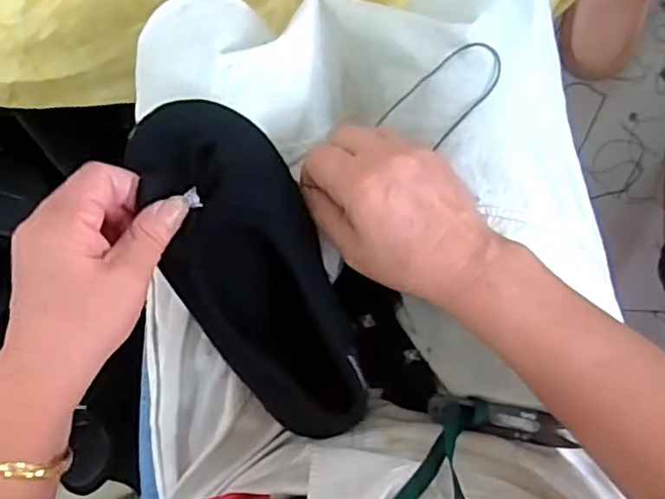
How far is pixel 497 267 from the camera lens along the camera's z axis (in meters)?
0.345

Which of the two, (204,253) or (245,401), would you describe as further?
(245,401)

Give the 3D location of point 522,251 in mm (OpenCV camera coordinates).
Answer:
(107, 1, 358)

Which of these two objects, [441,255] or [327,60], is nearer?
[441,255]

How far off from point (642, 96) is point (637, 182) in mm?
111

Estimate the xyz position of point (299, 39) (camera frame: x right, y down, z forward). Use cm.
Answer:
(-2.3, -14.5, 43.7)

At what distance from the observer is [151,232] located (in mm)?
353

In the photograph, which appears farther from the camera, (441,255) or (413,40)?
(413,40)

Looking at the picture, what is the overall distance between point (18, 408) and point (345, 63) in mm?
306

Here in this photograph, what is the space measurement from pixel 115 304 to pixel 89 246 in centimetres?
3.3

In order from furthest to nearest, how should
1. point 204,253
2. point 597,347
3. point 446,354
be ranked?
point 446,354 > point 204,253 > point 597,347

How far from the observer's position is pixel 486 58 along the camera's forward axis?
0.386m

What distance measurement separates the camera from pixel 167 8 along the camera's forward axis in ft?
1.397

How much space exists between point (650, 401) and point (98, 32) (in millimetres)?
498

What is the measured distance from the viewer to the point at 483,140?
0.392m

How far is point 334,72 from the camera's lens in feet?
1.533

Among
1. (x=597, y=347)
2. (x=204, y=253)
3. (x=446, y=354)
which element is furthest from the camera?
(x=446, y=354)

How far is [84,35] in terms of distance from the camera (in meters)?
0.538

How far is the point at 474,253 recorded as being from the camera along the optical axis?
348mm

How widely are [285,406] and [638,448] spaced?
0.202 meters

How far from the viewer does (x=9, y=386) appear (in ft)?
1.039

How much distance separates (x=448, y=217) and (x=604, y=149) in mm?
582

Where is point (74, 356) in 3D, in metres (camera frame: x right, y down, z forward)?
(-0.130, 0.054, 0.319)
